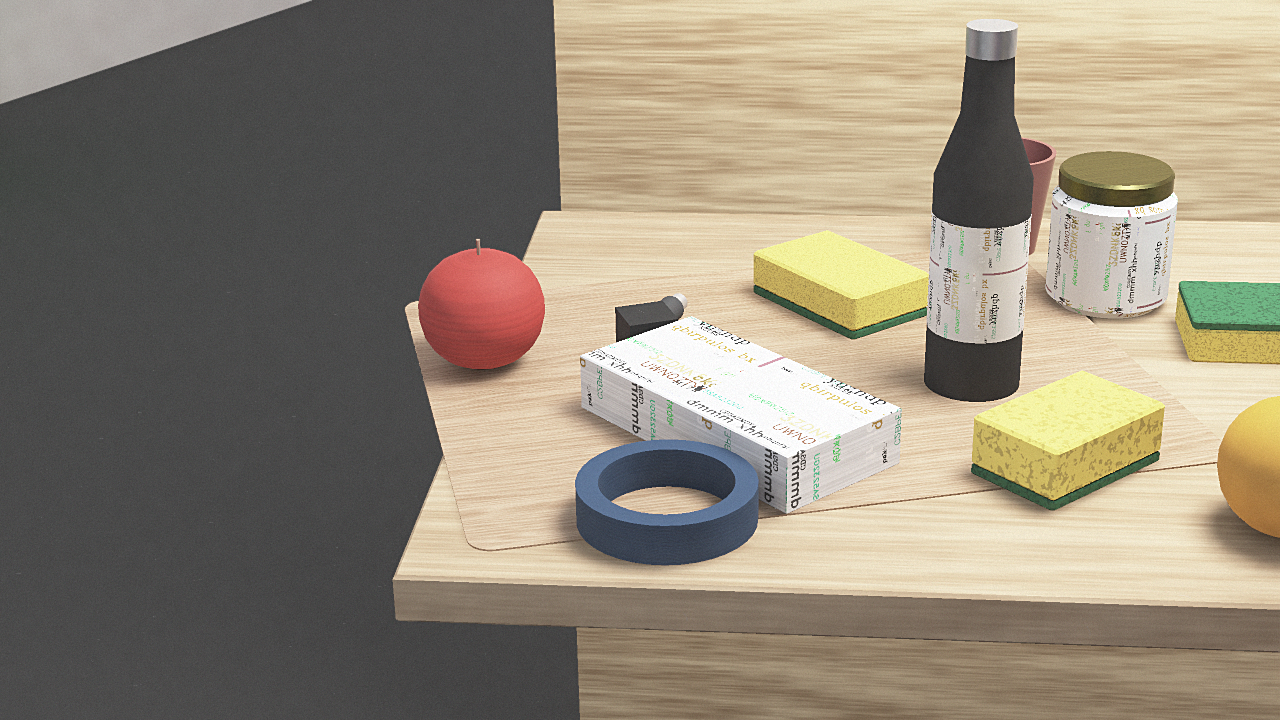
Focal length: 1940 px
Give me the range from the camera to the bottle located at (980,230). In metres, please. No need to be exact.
1.16 meters.
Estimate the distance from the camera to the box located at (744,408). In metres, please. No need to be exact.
1.12 meters.
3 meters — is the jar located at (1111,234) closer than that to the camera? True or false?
True.
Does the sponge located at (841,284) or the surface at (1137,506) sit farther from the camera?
The sponge located at (841,284).
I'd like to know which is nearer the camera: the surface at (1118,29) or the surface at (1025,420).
The surface at (1025,420).
